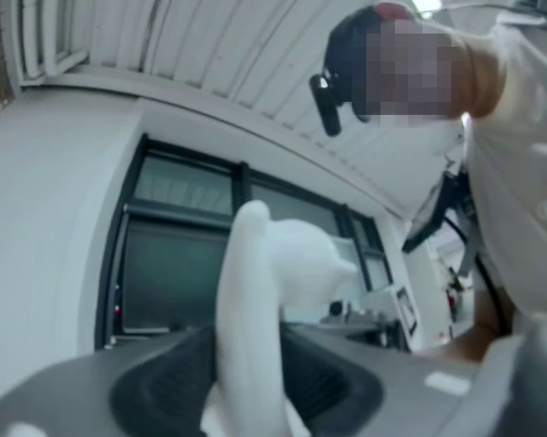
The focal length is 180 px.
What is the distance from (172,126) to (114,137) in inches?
22.17

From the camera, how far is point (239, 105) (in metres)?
1.535

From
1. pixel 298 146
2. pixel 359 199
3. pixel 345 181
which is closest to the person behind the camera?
pixel 298 146

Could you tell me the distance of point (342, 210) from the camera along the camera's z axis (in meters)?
2.727

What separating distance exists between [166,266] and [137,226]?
0.345 m

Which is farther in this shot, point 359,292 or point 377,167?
point 377,167

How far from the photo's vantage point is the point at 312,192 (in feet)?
7.857

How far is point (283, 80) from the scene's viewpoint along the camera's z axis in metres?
1.400

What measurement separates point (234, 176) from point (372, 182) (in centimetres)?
221.9

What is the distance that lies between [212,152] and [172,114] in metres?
0.499

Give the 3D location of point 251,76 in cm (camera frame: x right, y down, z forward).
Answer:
(-14.5, -120.1, 132.2)

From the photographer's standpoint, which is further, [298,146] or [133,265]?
[298,146]

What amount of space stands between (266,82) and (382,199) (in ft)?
8.278

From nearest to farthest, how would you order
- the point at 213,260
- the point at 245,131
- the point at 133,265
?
the point at 133,265 < the point at 213,260 < the point at 245,131

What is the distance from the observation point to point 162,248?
3.627ft

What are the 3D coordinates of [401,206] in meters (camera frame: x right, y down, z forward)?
(2.729, -0.302, 3.533)

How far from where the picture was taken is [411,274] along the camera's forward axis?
2.503 m

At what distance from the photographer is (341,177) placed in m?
2.219

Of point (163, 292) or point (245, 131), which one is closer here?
point (163, 292)

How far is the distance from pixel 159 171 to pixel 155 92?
25.78 inches

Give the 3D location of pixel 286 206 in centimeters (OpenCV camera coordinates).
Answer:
(15.7, -14.3, 214.6)

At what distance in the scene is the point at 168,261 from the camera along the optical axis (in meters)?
1.107

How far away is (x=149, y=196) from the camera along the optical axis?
1248 millimetres
